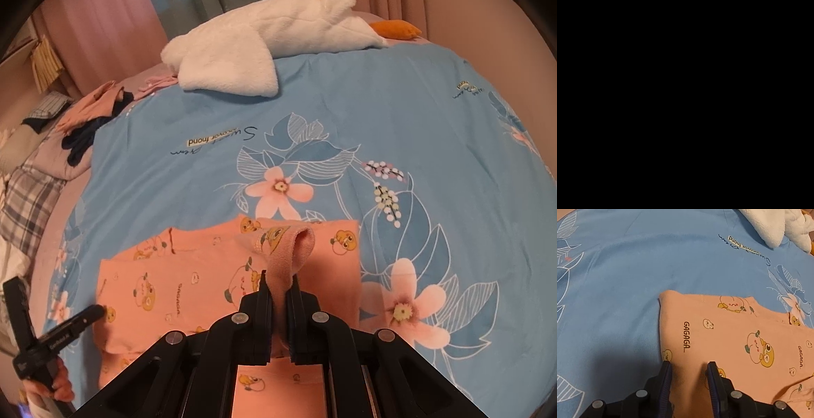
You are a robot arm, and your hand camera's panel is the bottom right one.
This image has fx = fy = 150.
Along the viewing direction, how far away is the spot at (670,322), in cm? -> 15.1
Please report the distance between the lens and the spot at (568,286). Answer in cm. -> 14.5
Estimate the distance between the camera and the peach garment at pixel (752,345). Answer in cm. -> 17.2
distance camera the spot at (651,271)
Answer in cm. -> 19.4
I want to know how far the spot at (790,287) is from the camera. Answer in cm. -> 32.2
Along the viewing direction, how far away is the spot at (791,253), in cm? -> 41.2
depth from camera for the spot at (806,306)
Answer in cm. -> 30.7
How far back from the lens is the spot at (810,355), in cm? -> 20.4
